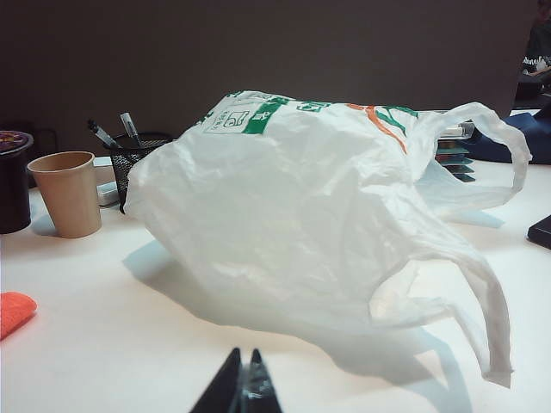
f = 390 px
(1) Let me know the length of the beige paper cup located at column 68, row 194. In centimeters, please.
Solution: 11.3 cm.
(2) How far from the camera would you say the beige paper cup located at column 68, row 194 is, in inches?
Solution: 18.4 in.
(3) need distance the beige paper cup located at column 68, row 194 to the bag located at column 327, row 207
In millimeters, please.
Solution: 335 mm.
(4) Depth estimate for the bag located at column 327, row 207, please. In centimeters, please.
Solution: 30.0 cm.
